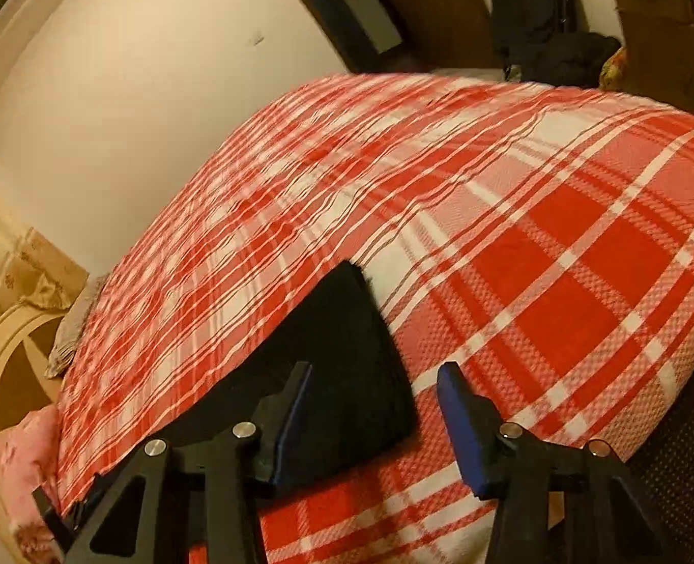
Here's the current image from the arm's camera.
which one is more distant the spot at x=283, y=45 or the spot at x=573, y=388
The spot at x=283, y=45
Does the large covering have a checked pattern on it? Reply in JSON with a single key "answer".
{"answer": "yes"}
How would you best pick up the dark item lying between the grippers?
Pinch a raised edge and lift gently
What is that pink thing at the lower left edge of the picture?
Soft, crumpled pink fabric
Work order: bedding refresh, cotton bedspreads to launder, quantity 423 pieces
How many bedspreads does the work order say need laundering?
The work order lists 423 pieces to launder.
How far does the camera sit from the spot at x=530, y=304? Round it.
Approximately 12 centimeters
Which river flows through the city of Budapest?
The Danube flows through Budapest.
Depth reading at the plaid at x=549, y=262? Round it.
Approximately 12 centimeters
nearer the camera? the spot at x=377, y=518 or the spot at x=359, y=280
The spot at x=377, y=518
